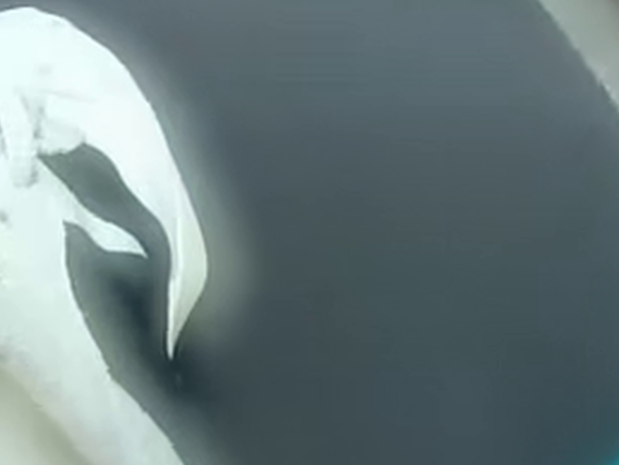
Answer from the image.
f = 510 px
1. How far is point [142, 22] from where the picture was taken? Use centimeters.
~28.5 cm.
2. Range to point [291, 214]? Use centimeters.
~25.3 cm.
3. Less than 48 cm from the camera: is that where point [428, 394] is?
Yes.
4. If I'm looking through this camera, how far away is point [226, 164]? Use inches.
~10.0 in.
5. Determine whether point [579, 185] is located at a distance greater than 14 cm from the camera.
Yes.
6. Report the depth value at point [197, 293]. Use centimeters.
~21.7 cm.
